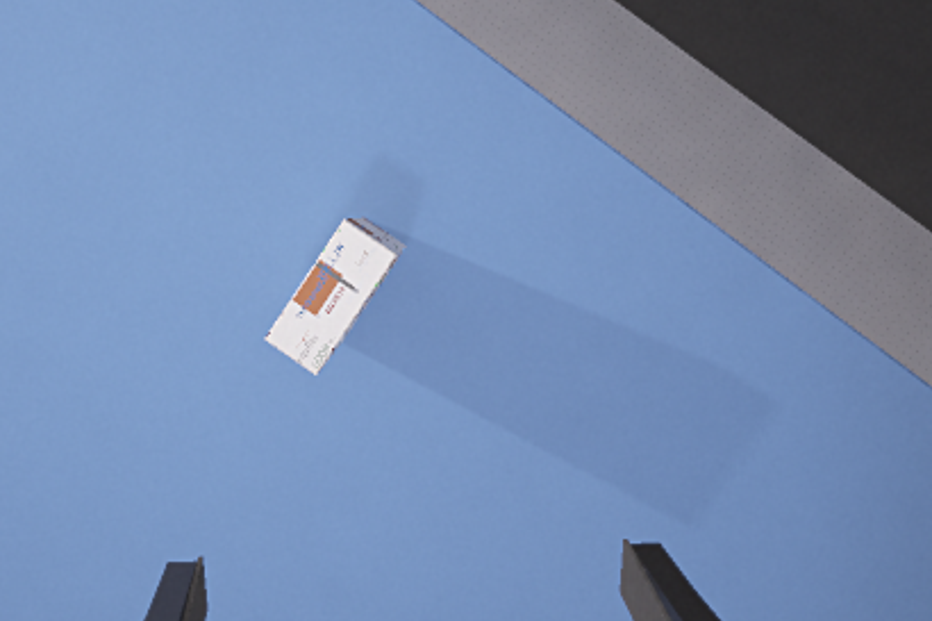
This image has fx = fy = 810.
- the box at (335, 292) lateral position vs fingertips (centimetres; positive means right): -1.4
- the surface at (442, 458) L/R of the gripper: right
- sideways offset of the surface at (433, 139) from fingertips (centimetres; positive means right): 4.4
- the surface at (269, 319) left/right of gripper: left
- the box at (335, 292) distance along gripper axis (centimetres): 24.9
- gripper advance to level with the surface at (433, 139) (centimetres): 35.7
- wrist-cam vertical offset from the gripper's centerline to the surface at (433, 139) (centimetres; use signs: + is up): 1.1
